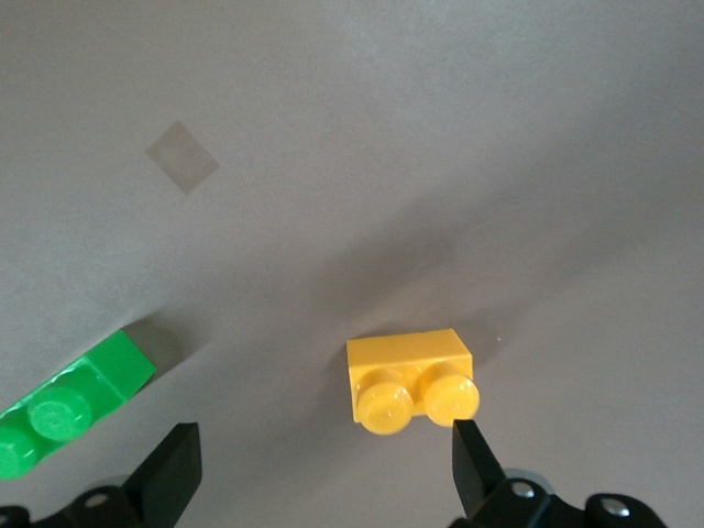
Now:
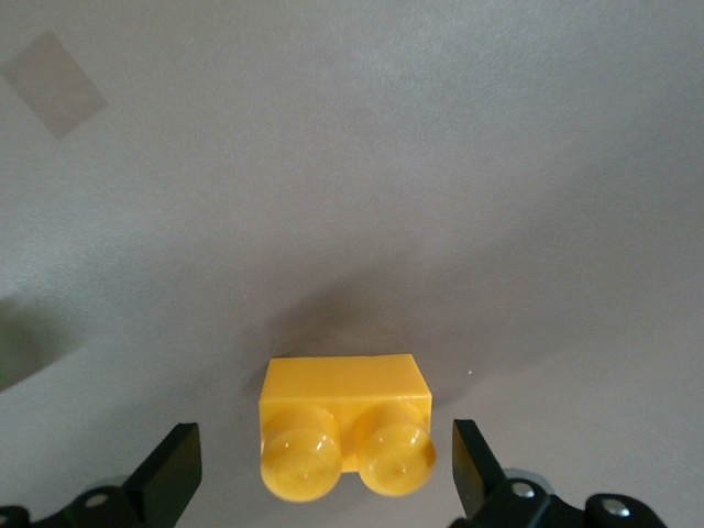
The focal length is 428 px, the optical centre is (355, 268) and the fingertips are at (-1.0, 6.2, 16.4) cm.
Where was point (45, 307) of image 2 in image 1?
[183, 315]
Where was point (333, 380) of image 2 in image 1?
[397, 350]
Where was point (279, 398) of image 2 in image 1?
[361, 366]
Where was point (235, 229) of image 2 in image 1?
[312, 244]
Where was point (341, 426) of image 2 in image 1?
[408, 381]
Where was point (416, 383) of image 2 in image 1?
[459, 348]
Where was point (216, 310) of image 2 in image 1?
[303, 307]
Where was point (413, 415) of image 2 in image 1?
[459, 370]
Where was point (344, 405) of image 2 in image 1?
[408, 367]
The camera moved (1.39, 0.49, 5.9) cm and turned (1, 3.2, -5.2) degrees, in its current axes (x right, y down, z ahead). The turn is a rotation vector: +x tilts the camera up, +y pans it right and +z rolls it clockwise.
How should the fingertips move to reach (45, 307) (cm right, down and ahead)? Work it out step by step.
Same point in image 1: (183, 315)
Lens distortion: small
Corrected for the turn = (183, 315) rotated by (-1, -3.2, 5.2) degrees = (150, 307)
Shift in x = 150 - 45 = 105 px
Pixels from centre = 150 - 355 = -205 px
Depth = (focal length × move right - pixels from centre × move ahead) / shift = (428 × 1.39 - (-205) × 5.9) / 105 = (594.92 - (-1209.5)) / 105 = 1804.42 / 105 = 17.2 cm
Right of the camera = (x - centre x) × depth / focal length = (45 - 355) × 17.2 / 428 = -12.5 cm
Down from the camera = (y - centre y) × depth / focal length = (307 - 268) × 17.2 / 428 = 1.6 cm
From the fingertips = (right, down, depth) - fingertips = (-12.5, 1.6, 17.2) - (-1.0, 6.2, 16.4) = (-11.5, -4.6, 0.8) cm
Would the fingertips close on that exact spot? no
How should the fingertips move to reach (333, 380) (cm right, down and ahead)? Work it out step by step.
Same point in image 1: (397, 350)
Lens distortion: small
Corrected for the turn = (397, 350) rotated by (-1, -3.2, 5.2) degrees = (365, 360)
Shift in x = 365 - 333 = 32 px
Pixels from centre = 365 - 355 = 10 px
Depth = (focal length × move right - pixels from centre × move ahead) / shift = (428 × 1.39 - 10 × 5.9) / 32 = (594.92 - 59) / 32 = 535.92 / 32 = 16.7 cm
Right of the camera = (x - centre x) × depth / focal length = (333 - 355) × 16.7 / 428 = -0.9 cm
Down from the camera = (y - centre y) × depth / focal length = (380 - 268) × 16.7 / 428 = 4.4 cm
From the fingertips = (right, down, depth) - fingertips = (-0.9, 4.4, 16.7) - (-1.0, 6.2, 16.4) = (0.1, -1.8, 0.3) cm
Would the fingertips close on that exact spot? maybe
